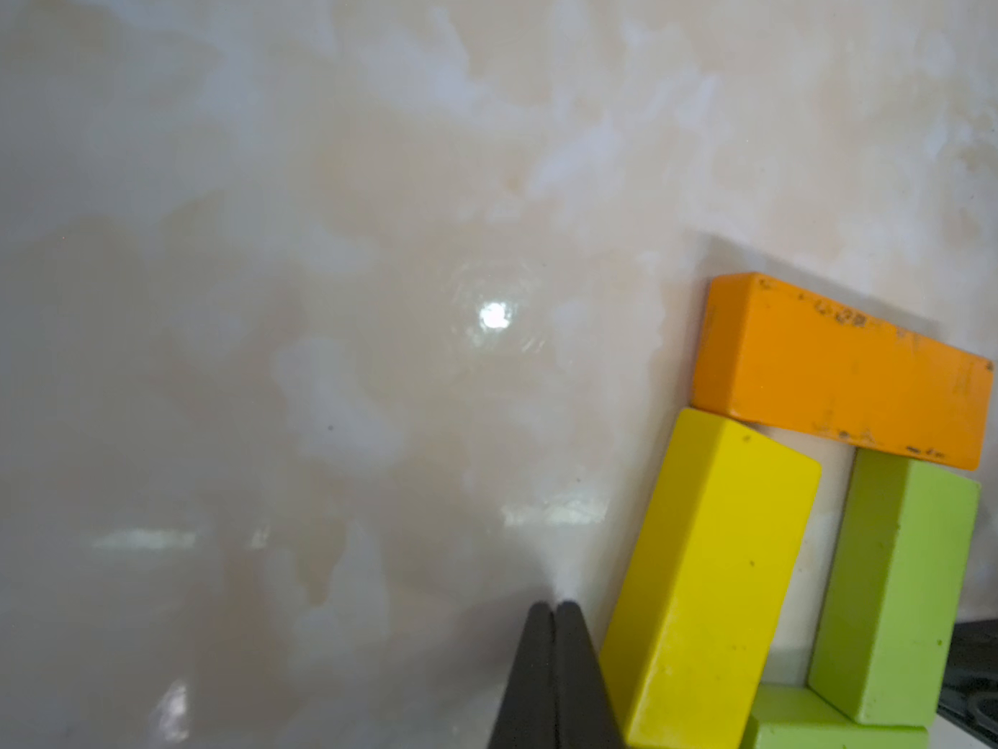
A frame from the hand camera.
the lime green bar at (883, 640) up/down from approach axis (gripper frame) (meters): down 0.020
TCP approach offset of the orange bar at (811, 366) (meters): 0.029
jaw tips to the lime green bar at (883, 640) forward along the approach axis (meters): 0.012
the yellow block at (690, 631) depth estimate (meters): 0.093
